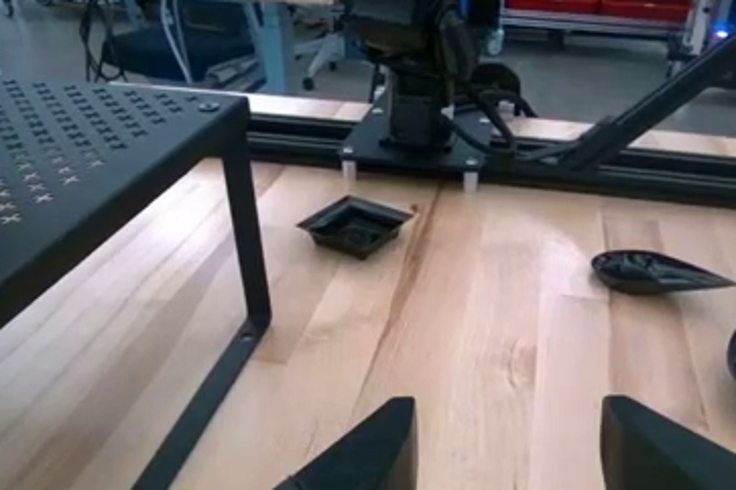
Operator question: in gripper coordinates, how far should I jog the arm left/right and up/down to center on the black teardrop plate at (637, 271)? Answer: 4 inches right, 3 inches down
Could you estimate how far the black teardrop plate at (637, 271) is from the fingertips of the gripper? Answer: about 14 inches
